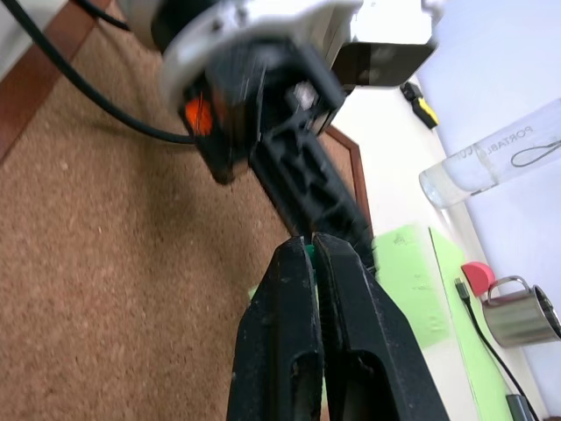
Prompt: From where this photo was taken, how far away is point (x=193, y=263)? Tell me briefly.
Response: It's roughly 18.3 centimetres from the lens.

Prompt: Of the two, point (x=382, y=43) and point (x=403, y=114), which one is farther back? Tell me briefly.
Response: Farther: point (x=403, y=114)

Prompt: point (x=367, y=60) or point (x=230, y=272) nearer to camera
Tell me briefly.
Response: I'd say point (x=367, y=60).

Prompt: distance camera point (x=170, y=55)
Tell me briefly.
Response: Looks like 12.6 centimetres.

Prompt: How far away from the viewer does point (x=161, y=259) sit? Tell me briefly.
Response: Depth: 17.1 centimetres.

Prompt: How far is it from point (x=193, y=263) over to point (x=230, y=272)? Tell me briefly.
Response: About 2.4 centimetres apart.

